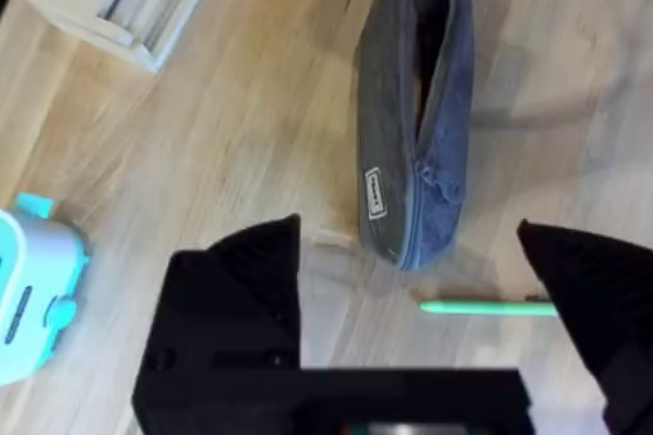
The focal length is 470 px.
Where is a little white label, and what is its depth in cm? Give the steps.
Location: (377, 210)
Edge pixels: (371, 169), (378, 218)
Size in pixels = sqrt((378 - 371)^2 + (218 - 169)^2) = 49 px
Physical size: about 3.6 cm
Distance from the camera = focal length * physical size / size in pixels = 470 * 3.6 / 49 = 34.5 cm
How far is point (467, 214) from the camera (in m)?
0.387
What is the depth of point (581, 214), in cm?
37.8
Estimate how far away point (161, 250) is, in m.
0.408
